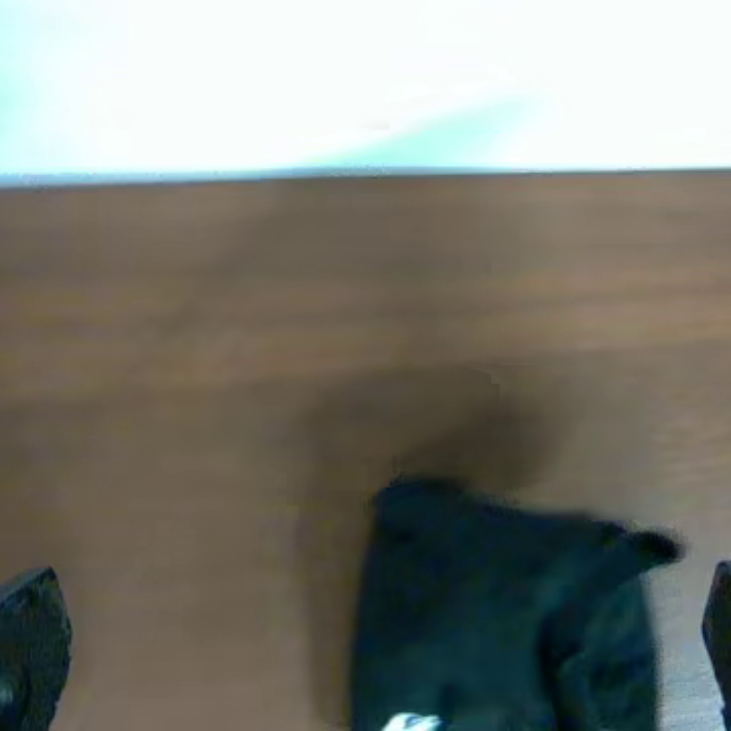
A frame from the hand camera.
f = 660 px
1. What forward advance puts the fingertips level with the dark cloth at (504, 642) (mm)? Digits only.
186
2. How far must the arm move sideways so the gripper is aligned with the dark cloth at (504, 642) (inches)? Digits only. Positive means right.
2.5
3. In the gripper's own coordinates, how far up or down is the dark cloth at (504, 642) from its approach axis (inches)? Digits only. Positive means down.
8.7
